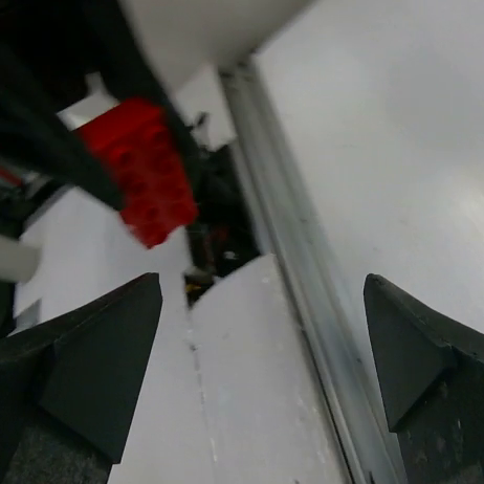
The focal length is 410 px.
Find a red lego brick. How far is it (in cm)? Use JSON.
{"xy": [129, 137], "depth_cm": 15.8}
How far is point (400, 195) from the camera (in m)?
0.426
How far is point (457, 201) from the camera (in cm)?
39.0
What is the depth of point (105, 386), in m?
0.102
